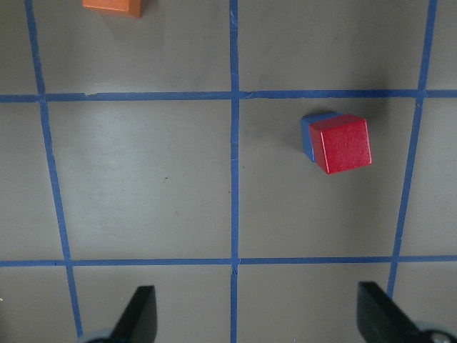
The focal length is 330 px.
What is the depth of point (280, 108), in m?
0.429
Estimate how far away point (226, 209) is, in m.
0.468
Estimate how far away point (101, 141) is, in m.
0.439
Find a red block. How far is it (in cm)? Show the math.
Location: (340, 141)
Edge pixels: (313, 149), (367, 138)
Apparent size = √((367 − 313)² + (149 − 138)²) = 55 px
Actual size ≈ 5.7 cm
Depth = focal length × actual size ÷ apparent size = 330 × 5.7 ÷ 55 = 34.2 cm
